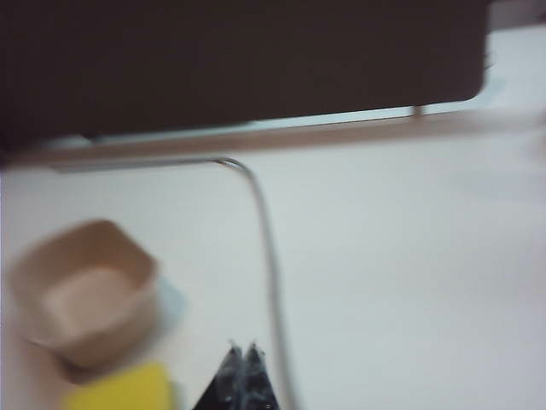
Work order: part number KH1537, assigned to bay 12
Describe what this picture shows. A blurry view of a white surface with an open tan container, a yellow block-like object and a thin grey cable, with a large dark panel across the top and a dark gripper tip at the bottom.
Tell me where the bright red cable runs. The cable is grey, not red; it bends down the middle.
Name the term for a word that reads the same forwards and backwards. Such a word is called a palindrome.
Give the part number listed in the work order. KH1537
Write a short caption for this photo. Tan container and cable on white surface
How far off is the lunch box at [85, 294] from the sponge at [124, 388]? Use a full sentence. The segment joining the sponge at [124, 388] and the lunch box at [85, 294] has a length of 18.3 cm.
